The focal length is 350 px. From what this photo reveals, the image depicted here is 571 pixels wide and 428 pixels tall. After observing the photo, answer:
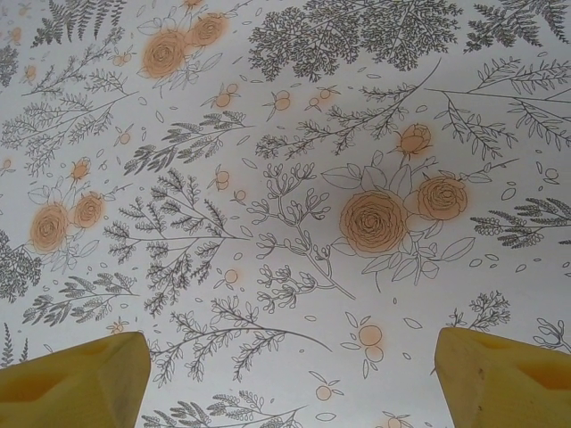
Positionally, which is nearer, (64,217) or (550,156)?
(550,156)

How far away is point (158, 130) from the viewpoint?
0.272m

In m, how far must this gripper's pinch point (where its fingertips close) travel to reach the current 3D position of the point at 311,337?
0.119

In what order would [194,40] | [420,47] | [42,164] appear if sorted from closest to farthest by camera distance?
[420,47]
[194,40]
[42,164]

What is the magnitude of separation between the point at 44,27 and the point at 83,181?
0.184 meters

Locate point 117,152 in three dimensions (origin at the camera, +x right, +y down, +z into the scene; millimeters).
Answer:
(-138, -49, 280)

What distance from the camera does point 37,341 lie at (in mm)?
266

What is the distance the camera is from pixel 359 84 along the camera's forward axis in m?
0.229

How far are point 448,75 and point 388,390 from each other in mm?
188

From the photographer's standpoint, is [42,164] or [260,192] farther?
[42,164]

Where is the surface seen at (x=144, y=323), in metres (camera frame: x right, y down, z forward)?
(-0.100, 0.076, 0.241)

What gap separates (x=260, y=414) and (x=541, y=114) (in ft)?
0.773

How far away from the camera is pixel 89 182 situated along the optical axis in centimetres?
28.3

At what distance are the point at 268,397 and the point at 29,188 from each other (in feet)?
0.886

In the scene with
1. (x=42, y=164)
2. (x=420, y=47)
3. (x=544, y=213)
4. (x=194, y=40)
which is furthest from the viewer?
(x=42, y=164)

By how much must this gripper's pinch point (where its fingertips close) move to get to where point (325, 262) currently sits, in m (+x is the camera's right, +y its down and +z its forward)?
(0.021, -0.006, 0.119)

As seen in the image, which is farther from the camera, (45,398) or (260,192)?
(260,192)

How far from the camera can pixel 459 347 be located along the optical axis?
0.081 metres

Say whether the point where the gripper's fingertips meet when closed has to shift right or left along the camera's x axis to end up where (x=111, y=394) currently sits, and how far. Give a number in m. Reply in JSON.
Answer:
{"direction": "left", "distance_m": 0.040}

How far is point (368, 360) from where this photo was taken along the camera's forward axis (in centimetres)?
19.3

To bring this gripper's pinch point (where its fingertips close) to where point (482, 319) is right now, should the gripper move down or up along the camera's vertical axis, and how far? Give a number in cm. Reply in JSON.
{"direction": "down", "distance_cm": 2.0}

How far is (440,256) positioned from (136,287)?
0.203 metres

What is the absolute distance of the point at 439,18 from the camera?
22.2 cm

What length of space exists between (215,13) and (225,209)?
164 millimetres

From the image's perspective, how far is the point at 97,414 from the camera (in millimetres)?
70

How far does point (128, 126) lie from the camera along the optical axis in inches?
11.11

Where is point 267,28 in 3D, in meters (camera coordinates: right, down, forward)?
(-0.016, -0.139, 0.260)
